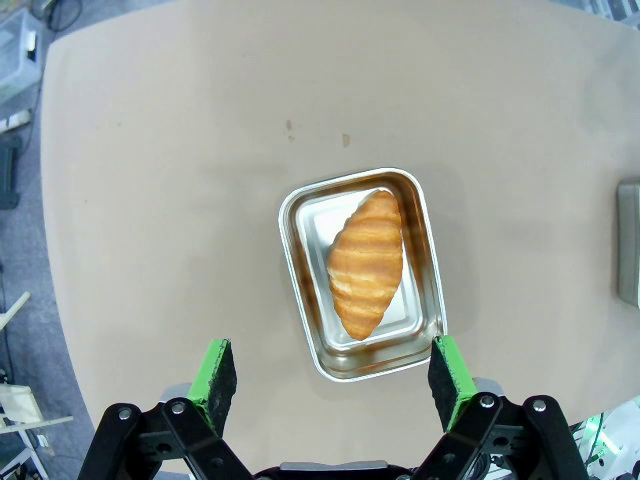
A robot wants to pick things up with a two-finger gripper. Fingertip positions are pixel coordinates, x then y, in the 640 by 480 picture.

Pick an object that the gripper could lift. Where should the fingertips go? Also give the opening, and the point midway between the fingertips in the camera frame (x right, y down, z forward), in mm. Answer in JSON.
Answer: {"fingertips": [[320, 292], [408, 270]], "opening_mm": 89, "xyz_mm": [44, 36, 350]}

